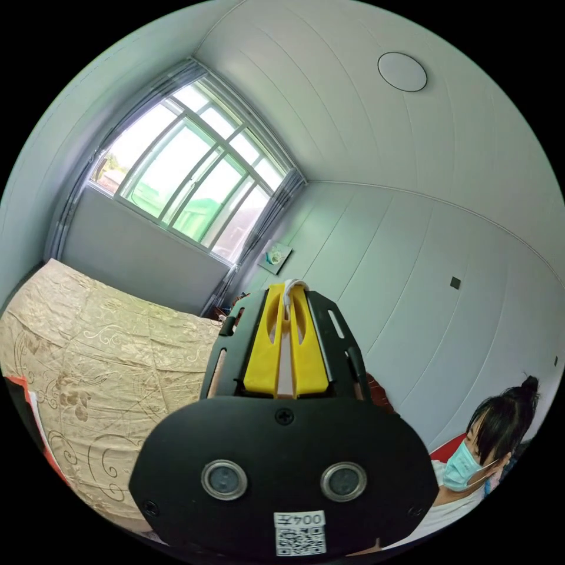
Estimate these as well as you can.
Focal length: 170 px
i need the depth for pixel (195, 311)
Somewhere near 317 cm.
Does pixel (242, 276) lie farther from the camera than pixel (216, 223)? Write 1 for yes and 0 for no.
1
I need to know: is pixel (206, 148) over 100 cm from the camera? Write 1 for yes and 0 for no.
1
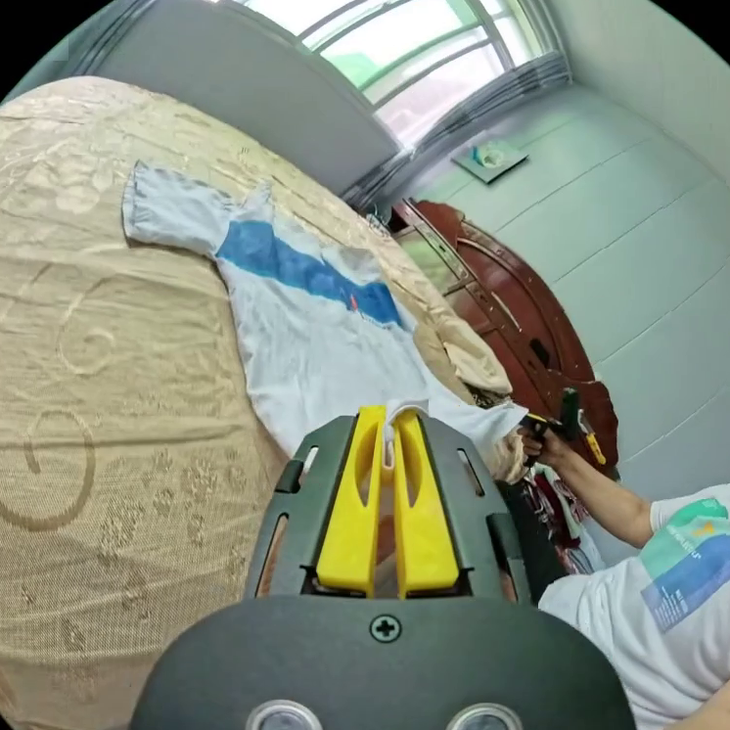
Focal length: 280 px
i need the depth for pixel (554, 528)
Somewhere near 119 cm.
Does pixel (589, 384) lie farther from the camera than pixel (530, 319)? Write 1 for yes and 0 for no.
0
I need to know: is pixel (570, 518) over 200 cm from the camera? Write 1 for yes and 0 for no.
0
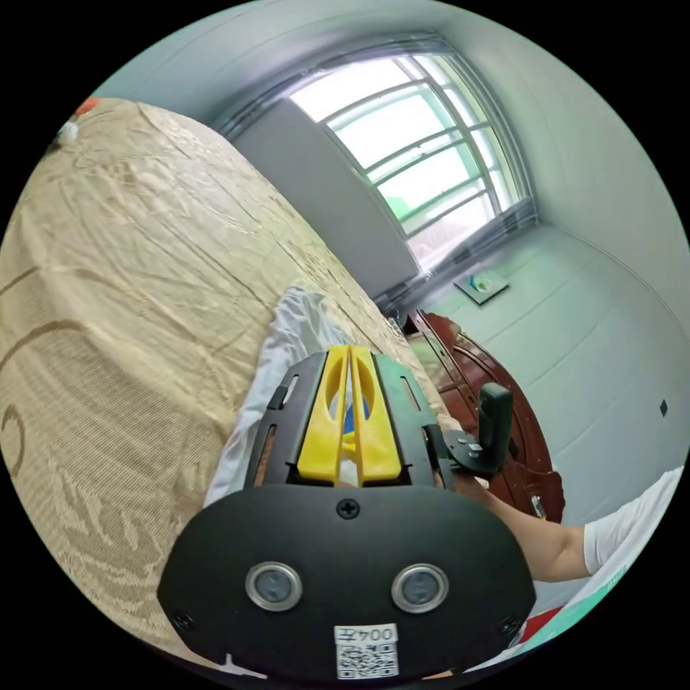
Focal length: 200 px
i need the depth for pixel (200, 214)
Somewhere near 41 cm.
Does pixel (514, 264) lie farther from the camera than pixel (502, 479)? Write 1 for yes and 0 for no.
1
I need to know: is pixel (479, 230) over 520 cm from the camera? Write 1 for yes and 0 for no.
0
